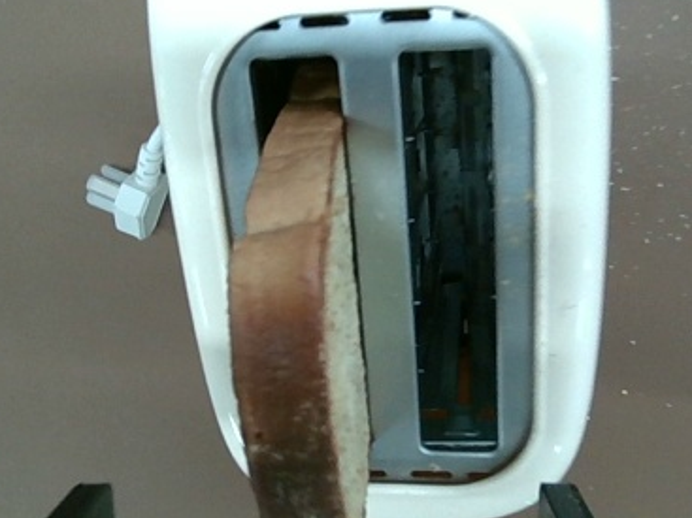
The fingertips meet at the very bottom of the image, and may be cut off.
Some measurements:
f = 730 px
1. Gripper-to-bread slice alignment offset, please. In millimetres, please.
6 mm left and 50 mm up in the gripper's own frame.
